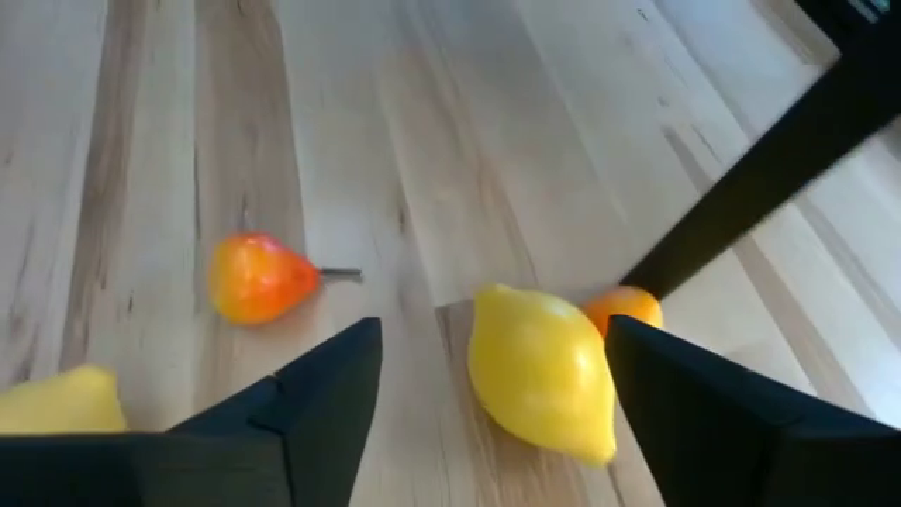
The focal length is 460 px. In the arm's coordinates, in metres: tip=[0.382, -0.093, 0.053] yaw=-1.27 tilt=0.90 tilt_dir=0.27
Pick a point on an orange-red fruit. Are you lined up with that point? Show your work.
Orange-red fruit: pixel (261, 276)
Spot straight below the gripper: (490, 374)
Offset right in the image ≈ -0.076 m
Offset up in the image ≈ 0.032 m
Image right, in the arm's axes = (cos(yaw), sin(yaw)) = (cos(-1.27), sin(-1.27)) = (0.296, -0.955)
Image up, in the arm's axes = (-sin(yaw), cos(yaw)) = (0.955, 0.296)
Move = offset right × image right + offset up × image up = -0.076 × (0.296, -0.955) + 0.032 × (0.955, 0.296) = (0.008, 0.082) m
Target = tip + move = (0.382, -0.093) + (0.008, 0.082) = (0.390, -0.011) m
Distance to move = √(0.008² + 0.082²) = 0.082 m
Lined up (within 0.02 m)? 0.082 ≥ 0.02, so no
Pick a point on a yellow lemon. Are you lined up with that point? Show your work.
Yellow lemon: pixel (542, 369)
Spot straight below the gripper: (490, 374)
Offset right in the image ≈ 0.015 m
Offset up in the image ≈ 0.000 m
Image right, in the arm's axes = (cos(yaw), sin(yaw)) = (cos(-1.27), sin(-1.27)) = (0.296, -0.955)
Image up, in the arm's axes = (-sin(yaw), cos(yaw)) = (0.955, 0.296)
Move = offset right × image right + offset up × image up = 0.015 × (0.296, -0.955) + 0.000 × (0.955, 0.296) = (0.004, -0.014) m
Target = tip + move = (0.382, -0.093) + (0.004, -0.014) = (0.386, -0.107) m
Distance to move = √(0.004² + (-0.014)²) = 0.015 m
Lined up (within 0.02 m)? 0.015 < 0.02, so yes
